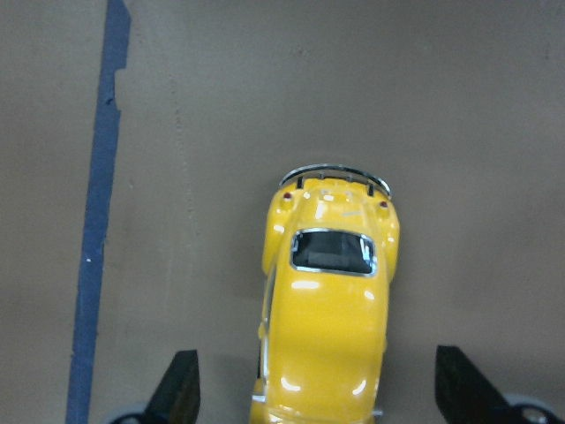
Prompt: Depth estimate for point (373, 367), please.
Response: 12 cm

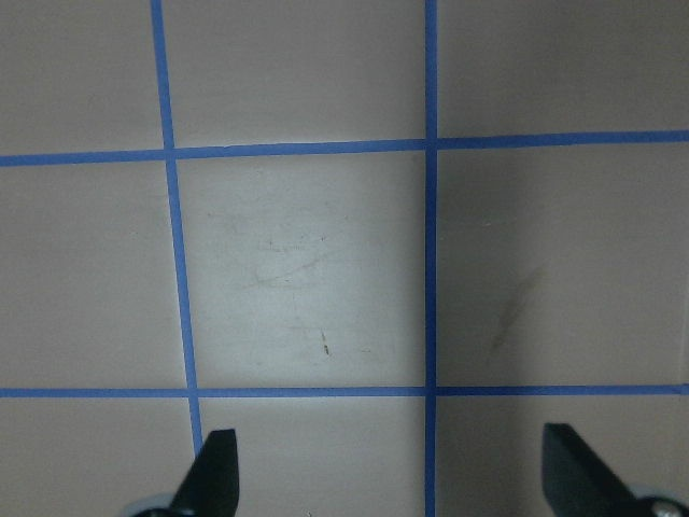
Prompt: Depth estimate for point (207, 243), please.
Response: 48 cm

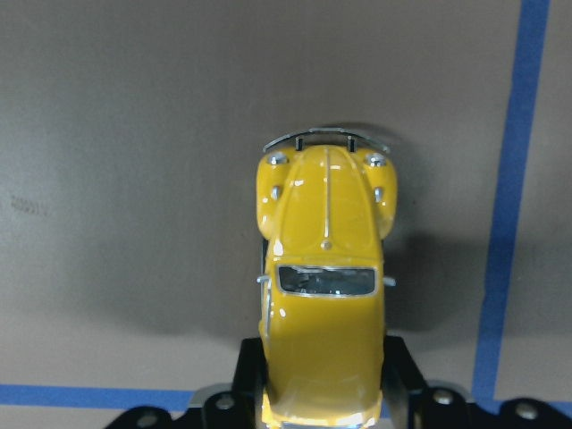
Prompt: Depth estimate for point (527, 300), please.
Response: 17 cm

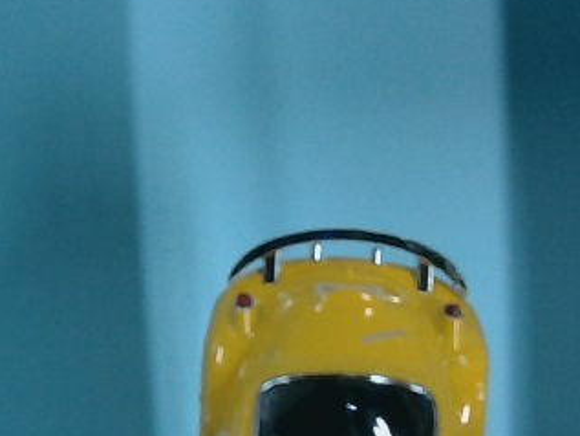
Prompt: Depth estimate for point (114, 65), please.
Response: 23 cm

